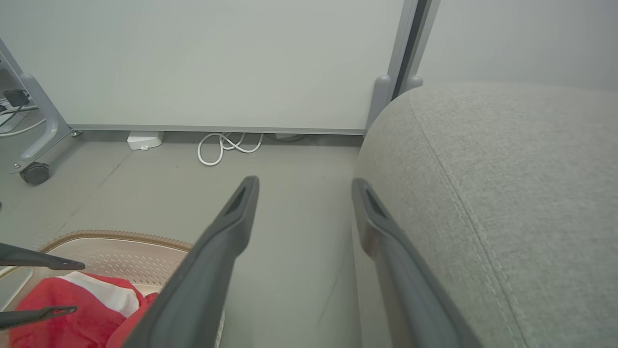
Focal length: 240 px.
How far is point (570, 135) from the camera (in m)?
0.19
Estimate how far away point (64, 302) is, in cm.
30.6
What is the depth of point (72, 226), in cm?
53.1
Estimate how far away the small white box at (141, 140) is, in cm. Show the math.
Real size ≈ 10.1 cm
Edge pixels: (127, 140), (161, 141)
Apparent size = √((161 − 127)² + (141 − 140)²) = 34 px
Distance from the camera = focal length × real size ÷ apparent size = 240 × 10.1 ÷ 34 = 71.3 cm
